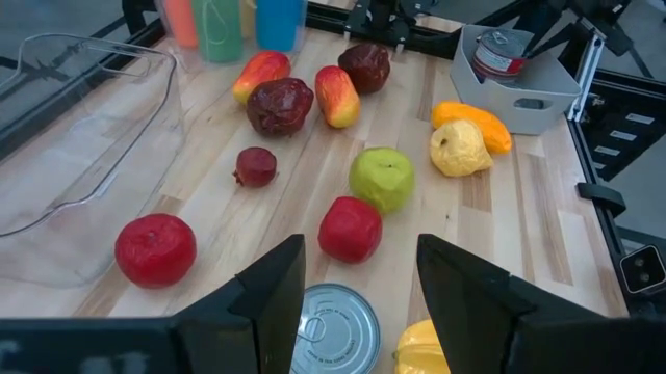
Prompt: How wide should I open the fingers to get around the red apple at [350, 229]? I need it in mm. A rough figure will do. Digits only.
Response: 63

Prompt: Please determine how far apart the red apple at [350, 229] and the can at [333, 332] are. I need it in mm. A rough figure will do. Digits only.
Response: 93

